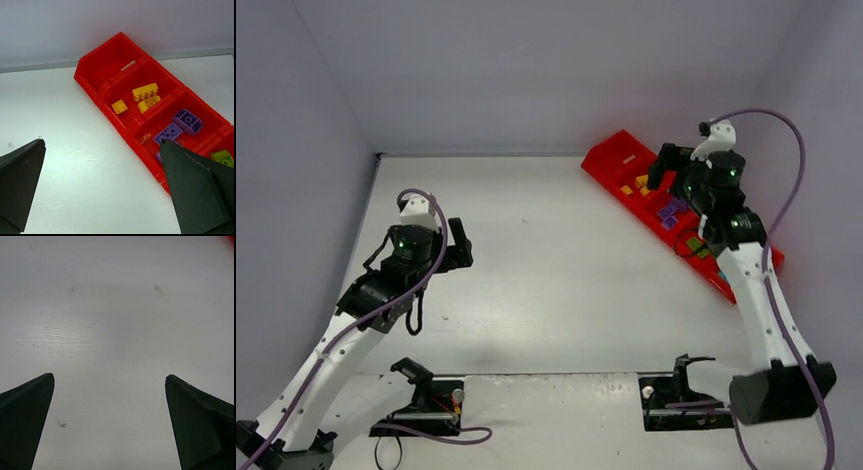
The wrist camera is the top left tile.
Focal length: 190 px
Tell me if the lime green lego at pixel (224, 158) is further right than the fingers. yes
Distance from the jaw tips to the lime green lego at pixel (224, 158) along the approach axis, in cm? roughly 11.3 cm
